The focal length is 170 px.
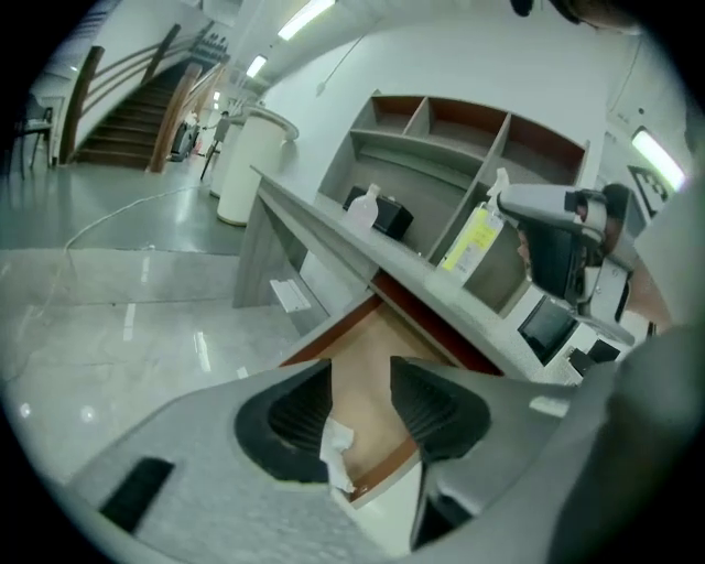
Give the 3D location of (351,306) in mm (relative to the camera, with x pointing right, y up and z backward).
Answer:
(-5, -36, -225)

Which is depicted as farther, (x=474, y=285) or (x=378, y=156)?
(x=378, y=156)

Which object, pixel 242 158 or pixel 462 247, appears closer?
pixel 462 247

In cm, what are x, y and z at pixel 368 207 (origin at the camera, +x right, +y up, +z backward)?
(3.3, 18.9, -41.1)

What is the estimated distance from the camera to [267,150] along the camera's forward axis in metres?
0.849

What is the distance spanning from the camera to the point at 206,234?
76.3cm

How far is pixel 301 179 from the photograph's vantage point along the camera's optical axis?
1.075 m

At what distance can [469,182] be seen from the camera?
457 mm

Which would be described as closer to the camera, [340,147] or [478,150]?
[478,150]

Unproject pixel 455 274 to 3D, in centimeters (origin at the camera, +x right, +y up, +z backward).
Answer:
(19.2, 1.1, -29.3)

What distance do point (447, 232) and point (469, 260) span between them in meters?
0.189

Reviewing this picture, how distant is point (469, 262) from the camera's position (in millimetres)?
274

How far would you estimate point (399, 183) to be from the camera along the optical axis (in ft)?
2.063

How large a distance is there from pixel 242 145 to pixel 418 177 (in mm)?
1050

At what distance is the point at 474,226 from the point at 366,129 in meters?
0.762

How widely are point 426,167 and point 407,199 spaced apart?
5.91 inches

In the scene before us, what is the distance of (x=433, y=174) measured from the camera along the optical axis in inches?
21.02

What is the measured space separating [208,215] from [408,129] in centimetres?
132.6

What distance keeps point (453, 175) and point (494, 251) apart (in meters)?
0.303

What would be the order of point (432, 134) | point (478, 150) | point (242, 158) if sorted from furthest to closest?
1. point (242, 158)
2. point (432, 134)
3. point (478, 150)

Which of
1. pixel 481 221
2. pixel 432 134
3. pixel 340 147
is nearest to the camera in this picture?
pixel 481 221

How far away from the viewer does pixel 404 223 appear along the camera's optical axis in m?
0.505

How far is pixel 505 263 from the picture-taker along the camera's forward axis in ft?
1.374
